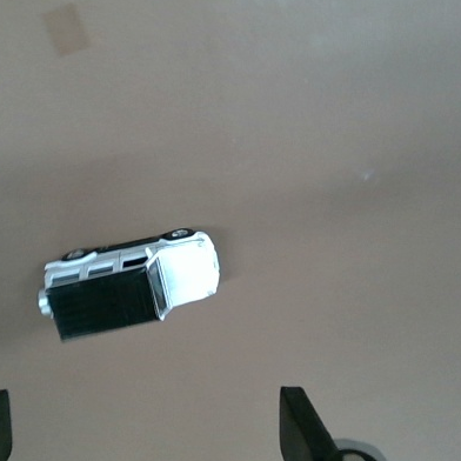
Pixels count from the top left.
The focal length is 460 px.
Measured at the fingertips, my distance to the jeep is 0.152m.
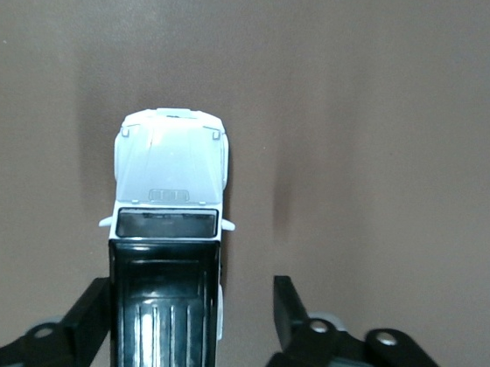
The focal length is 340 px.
Measured at the fingertips, my distance to the white jeep toy at pixel (x=166, y=201) is 0.050m.
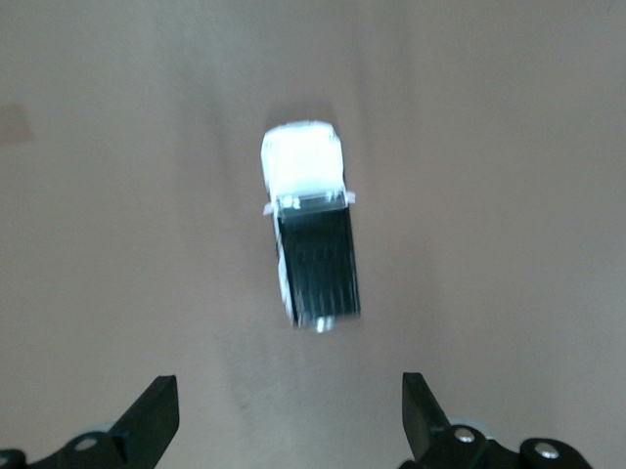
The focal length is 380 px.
Measured at the fingertips, my distance to the jeep at pixel (x=312, y=230) is 0.102m.
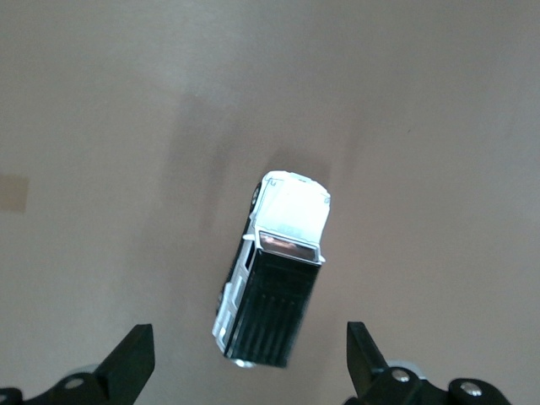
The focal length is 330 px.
Measured at the fingertips, my distance to the toy at pixel (x=274, y=275) is 0.044m.
